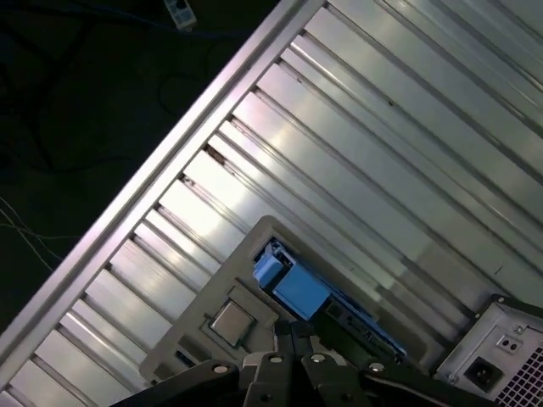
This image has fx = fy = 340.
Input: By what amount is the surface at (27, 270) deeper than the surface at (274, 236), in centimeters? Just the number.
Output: 83.5
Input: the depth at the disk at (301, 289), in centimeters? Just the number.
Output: 19.0
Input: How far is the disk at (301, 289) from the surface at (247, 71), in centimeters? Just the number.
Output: 25.9
